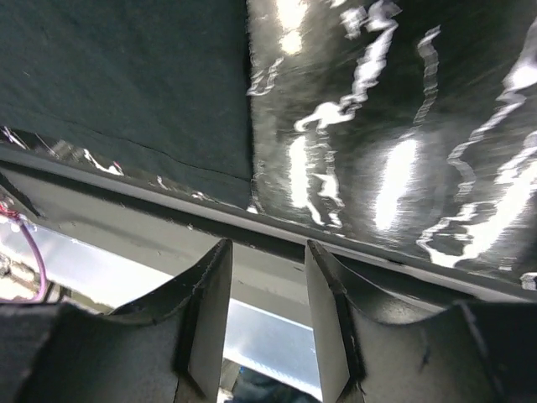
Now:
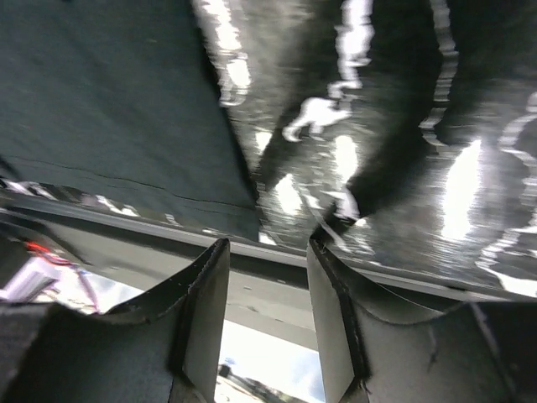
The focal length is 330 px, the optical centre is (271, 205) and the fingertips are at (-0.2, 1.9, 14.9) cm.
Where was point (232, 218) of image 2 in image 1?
[227, 187]
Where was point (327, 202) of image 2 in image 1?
[315, 182]
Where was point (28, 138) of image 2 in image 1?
[26, 85]
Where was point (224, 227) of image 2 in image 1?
[216, 193]
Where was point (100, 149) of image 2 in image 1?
[109, 108]
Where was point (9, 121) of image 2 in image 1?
[10, 66]
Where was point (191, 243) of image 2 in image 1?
[170, 206]
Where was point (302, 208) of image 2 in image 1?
[292, 185]
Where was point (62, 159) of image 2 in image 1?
[59, 111]
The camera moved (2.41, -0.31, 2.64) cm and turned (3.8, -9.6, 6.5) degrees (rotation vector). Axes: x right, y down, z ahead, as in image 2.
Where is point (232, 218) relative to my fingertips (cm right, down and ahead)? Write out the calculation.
Match in image 1: (227, 187)
Lens distortion: small
Corrected for the turn = (227, 187) rotated by (-3.8, 9.6, -6.5) degrees = (282, 211)
Shift in x = 282 - 232 = 50 px
Pixels from centre = 282 - 271 = 11 px
Depth = (focal length * move right - pixels from centre * move ahead) / shift = (330 * 2.41 - 11 * 2.64) / 50 = (795.3 - 29.04) / 50 = 766.26 / 50 = 15.3 cm
Right of the camera = (x - centre x) * depth / focal length = (232 - 271) * 15.3 / 330 = -1.8 cm
Down from the camera = (y - centre y) * depth / focal length = (218 - 205) * 15.3 / 330 = 0.6 cm
From the fingertips = (right, down, depth) - fingertips = (-1.8, 0.6, 15.3) - (-0.2, 1.9, 14.9) = (-1.6, -1.3, 0.4) cm
Between the fingers? maybe
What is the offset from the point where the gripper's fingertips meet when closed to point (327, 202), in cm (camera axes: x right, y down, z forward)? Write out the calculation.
Match in image 1: (315, 182)
Lens distortion: small
Corrected for the turn = (315, 182) rotated by (-3.8, 9.6, -6.5) degrees = (371, 195)
Shift in x = 371 - 327 = 44 px
Pixels from centre = 371 - 271 = 100 px
Depth = (focal length * move right - pixels from centre * move ahead) / shift = (330 * 2.41 - 100 * 2.64) / 44 = (795.3 - 264) / 44 = 531.3 / 44 = 12.1 cm
Right of the camera = (x - centre x) * depth / focal length = (327 - 271) * 12.1 / 330 = 2.1 cm
Down from the camera = (y - centre y) * depth / focal length = (202 - 205) * 12.1 / 330 = -0.1 cm
From the fingertips = (right, down, depth) - fingertips = (2.1, -0.1, 12.1) - (-0.2, 1.9, 14.9) = (2.3, -2.0, -2.8) cm
Between the fingers? no
